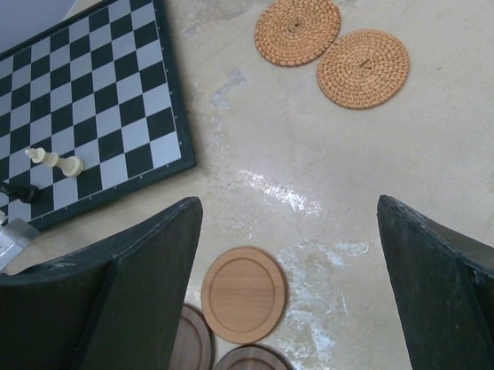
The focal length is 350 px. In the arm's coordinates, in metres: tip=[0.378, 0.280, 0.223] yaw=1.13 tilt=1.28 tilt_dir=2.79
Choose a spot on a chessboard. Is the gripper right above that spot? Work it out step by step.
Chessboard: pixel (91, 90)
Going straight down, the gripper lands at: (350, 259)
Offset right in the image ≈ -0.326 m
Offset up in the image ≈ 0.221 m
Image right, in the arm's axes = (cos(yaw), sin(yaw)) = (cos(1.13), sin(1.13)) = (0.427, 0.904)
Image up, in the arm's axes = (-sin(yaw), cos(yaw)) = (-0.904, 0.427)
Move = offset right * image right + offset up * image up = -0.326 * (0.427, 0.904) + 0.221 * (-0.904, 0.427) = (-0.339, -0.200) m
New position = tip + move = (0.378, 0.280) + (-0.339, -0.200) = (0.039, 0.080) m
Distance to move = sqrt((-0.339)^2 + (-0.200)^2) = 0.394 m
Lined up (within 0.02 m)? 0.394 >= 0.02, so no
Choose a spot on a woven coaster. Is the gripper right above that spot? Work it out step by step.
Woven coaster: pixel (364, 68)
Going straight down, the gripper lands at: (350, 259)
Offset right in the image ≈ 0.029 m
Offset up in the image ≈ 0.199 m
Image right, in the arm's axes = (cos(yaw), sin(yaw)) = (cos(1.13), sin(1.13)) = (0.427, 0.904)
Image up, in the arm's axes = (-sin(yaw), cos(yaw)) = (-0.904, 0.427)
Move = offset right * image right + offset up * image up = 0.029 * (0.427, 0.904) + 0.199 * (-0.904, 0.427) = (-0.168, 0.111) m
New position = tip + move = (0.378, 0.280) + (-0.168, 0.111) = (0.210, 0.391) m
Distance to move = sqrt((-0.168)^2 + 0.111^2) = 0.201 m
Lined up (within 0.02 m)? 0.201 >= 0.02, so no
